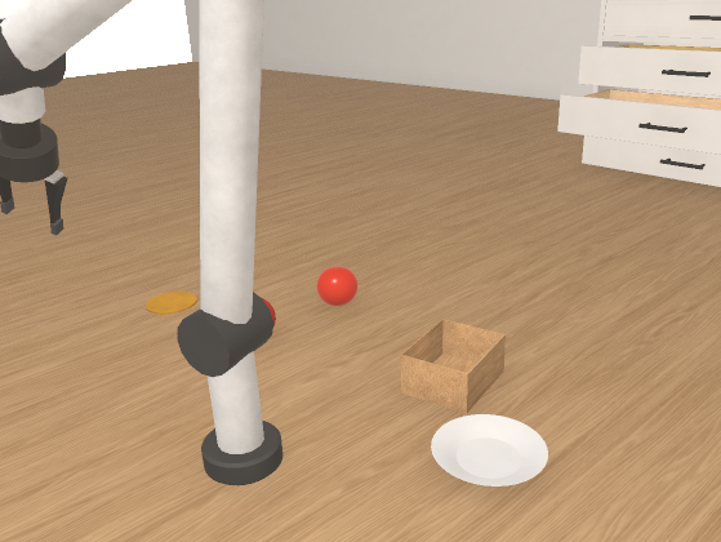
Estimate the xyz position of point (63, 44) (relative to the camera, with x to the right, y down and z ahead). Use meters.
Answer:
(-0.318, -0.243, 0.744)

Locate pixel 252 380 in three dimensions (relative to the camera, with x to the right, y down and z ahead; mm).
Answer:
(-135, 135, 857)

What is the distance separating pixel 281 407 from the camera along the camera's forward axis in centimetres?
103.7

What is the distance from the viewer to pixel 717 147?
1724 mm

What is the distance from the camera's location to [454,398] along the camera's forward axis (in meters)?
1.004

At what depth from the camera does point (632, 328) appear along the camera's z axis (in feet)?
3.996

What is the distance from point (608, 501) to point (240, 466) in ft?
1.474

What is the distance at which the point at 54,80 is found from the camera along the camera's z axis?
81.4 centimetres

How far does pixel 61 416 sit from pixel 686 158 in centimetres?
171.2

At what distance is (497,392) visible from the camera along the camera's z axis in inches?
41.30

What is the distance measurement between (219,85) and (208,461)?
18.55 inches

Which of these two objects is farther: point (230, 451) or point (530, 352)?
point (530, 352)

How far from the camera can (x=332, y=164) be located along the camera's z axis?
237.4 cm

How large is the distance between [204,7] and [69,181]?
73.42 inches

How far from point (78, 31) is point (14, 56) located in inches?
3.27

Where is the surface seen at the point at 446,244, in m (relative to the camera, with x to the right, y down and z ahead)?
(0.203, -0.062, 1.631)

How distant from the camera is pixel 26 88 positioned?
792mm

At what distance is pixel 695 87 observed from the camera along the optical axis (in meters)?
1.808

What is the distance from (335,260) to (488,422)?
0.698m
